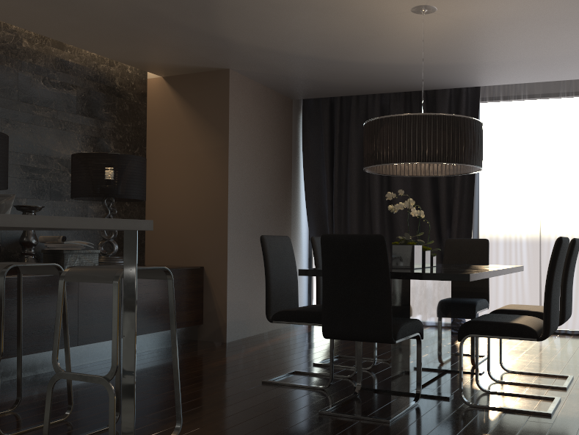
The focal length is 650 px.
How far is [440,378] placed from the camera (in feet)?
14.1

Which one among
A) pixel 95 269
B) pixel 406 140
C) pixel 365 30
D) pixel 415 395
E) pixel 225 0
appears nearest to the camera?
pixel 95 269

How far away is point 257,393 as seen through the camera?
3.94 metres

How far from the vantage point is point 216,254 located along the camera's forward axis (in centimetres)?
603

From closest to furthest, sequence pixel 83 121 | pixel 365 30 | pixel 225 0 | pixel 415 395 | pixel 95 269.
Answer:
pixel 95 269 < pixel 415 395 < pixel 225 0 < pixel 365 30 < pixel 83 121

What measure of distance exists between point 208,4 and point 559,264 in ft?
9.23

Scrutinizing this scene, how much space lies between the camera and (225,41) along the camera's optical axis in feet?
17.2

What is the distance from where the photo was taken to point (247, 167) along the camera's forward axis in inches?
249

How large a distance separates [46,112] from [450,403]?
12.9 feet

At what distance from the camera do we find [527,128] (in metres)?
6.54

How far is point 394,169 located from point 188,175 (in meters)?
2.51

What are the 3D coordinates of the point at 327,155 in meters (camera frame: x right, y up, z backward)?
(0.43, 0.70, -7.28)

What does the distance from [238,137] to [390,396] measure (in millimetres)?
3164

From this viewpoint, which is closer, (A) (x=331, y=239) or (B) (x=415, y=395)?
(A) (x=331, y=239)

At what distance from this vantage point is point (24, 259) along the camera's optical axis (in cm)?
494

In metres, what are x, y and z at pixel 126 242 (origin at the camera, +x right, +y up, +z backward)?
(-0.65, -0.10, -2.68)

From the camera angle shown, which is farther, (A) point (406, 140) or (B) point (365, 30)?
(B) point (365, 30)

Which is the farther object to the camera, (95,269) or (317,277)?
(317,277)

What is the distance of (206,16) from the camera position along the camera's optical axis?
184 inches

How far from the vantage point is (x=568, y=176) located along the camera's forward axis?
6.36 m

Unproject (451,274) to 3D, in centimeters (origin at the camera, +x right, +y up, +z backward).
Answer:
(86, -30, -337)

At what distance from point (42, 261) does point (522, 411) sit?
3.78 meters

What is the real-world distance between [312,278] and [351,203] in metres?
1.09
